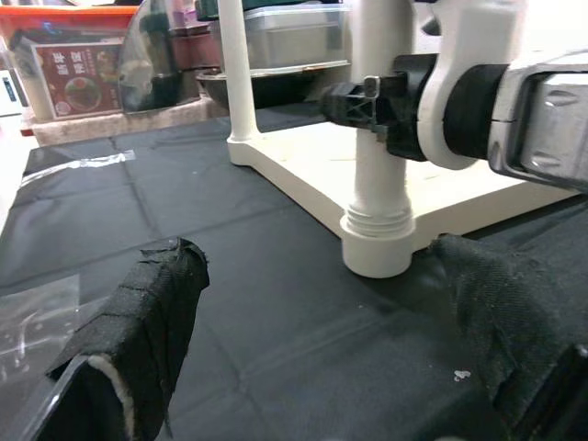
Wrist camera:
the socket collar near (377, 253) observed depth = 270 millimetres.
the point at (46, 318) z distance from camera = 268 millimetres.
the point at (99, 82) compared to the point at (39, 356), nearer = The point at (39, 356).
